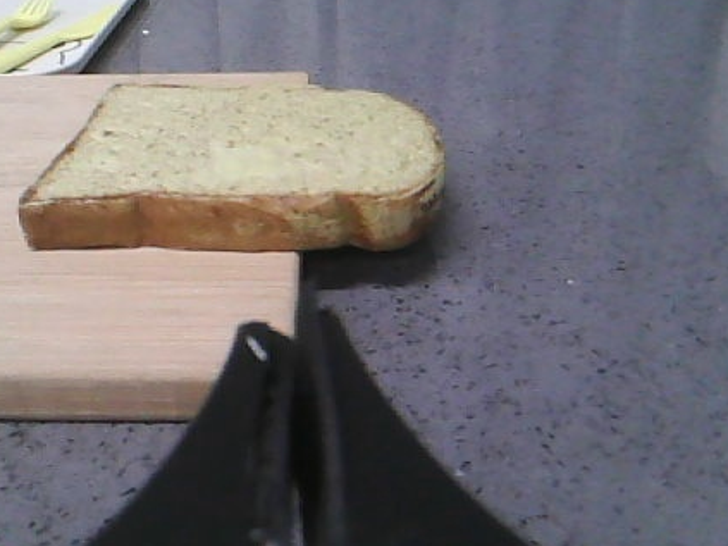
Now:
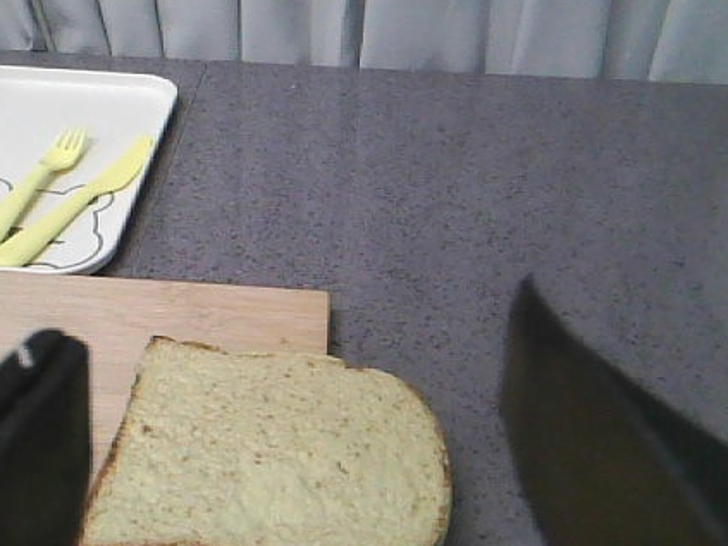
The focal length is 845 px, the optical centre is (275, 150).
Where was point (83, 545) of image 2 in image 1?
[34, 199]
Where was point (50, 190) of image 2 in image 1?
[13, 41]
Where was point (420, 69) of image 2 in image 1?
out of view
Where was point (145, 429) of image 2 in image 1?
[106, 133]
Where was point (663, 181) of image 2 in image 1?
[654, 11]
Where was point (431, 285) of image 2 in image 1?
[417, 80]
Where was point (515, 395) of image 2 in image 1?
on the gripper
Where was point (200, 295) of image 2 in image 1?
[170, 80]
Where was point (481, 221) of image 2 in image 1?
[467, 42]
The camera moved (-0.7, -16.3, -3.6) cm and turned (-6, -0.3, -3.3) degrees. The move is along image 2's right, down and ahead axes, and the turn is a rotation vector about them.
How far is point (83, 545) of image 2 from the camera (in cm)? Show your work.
In image 1: (34, 199)
Lens distortion: small
Corrected for the turn = (34, 199) rotated by (6, 0.3, 3.3) degrees = (39, 97)
Shift in y = 97 - 545 = -448 px
Pixels from centre = 97 - 150 = -53 px
Depth = (focal length × move down - pixels from centre × move ahead) / shift = (845 × (-16.3) - (-53) × (-3.6)) / (-448) = (-13773.5 - 190.8) / (-448) = -13964.3 / (-448) = 31.2 cm
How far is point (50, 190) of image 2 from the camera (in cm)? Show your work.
In image 1: (13, 41)
Lens distortion: small
Corrected for the turn = (13, 41) rotated by (6, 0.3, 3.3) degrees = (22, -65)
Shift in y = -65 - 190 = -255 px
Pixels from centre = -65 - 150 = -215 px
Depth = (focal length × move down - pixels from centre × move ahead) / shift = (845 × (-16.3) - (-215) × (-3.6)) / (-255) = (-13773.5 - 774) / (-255) = -14547.5 / (-255) = 57.0 cm
